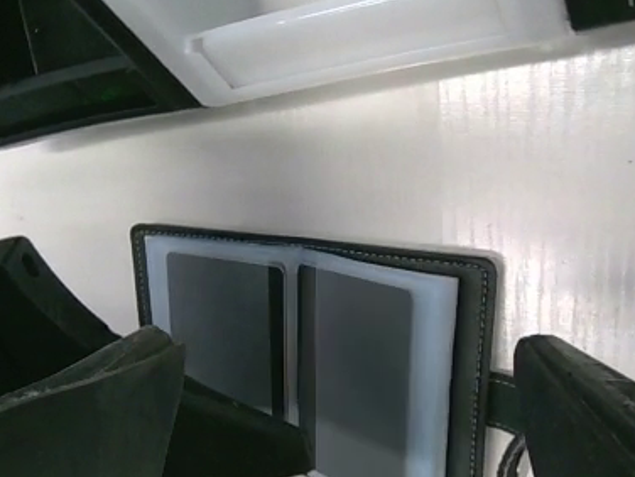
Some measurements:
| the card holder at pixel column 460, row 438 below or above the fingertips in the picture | below |
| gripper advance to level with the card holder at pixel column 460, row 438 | 2.7 cm |
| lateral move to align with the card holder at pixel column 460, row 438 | 4.0 cm to the right |
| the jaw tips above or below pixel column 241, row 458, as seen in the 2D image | above |
